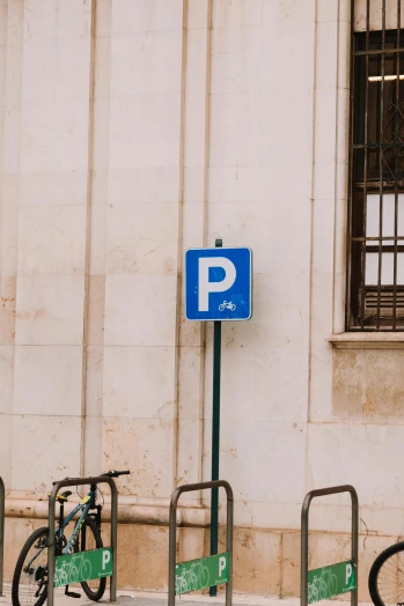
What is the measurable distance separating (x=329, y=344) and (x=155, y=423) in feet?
5.83

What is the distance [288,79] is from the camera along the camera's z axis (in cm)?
1266

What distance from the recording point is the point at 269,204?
498 inches

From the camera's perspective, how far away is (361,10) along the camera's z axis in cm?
1268

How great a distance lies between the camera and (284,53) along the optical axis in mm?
12685

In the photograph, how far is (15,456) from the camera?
43.6 feet

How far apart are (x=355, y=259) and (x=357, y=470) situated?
1917 millimetres

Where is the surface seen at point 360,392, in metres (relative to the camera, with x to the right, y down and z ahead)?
(1.40, 0.79, 12.25)

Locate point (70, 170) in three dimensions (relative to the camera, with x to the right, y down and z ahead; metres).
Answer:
(-1.27, -1.27, 13.30)

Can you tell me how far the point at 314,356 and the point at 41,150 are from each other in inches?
133

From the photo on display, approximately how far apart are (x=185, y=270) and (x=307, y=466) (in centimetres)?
207

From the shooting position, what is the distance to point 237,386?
1265 cm

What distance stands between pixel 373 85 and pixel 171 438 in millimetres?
3739

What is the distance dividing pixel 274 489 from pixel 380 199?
2.80m

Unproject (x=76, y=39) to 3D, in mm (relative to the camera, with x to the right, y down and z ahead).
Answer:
(-1209, -2547, 13382)

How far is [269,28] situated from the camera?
12762 millimetres

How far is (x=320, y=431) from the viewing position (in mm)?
12349

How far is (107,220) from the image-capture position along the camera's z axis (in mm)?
13155
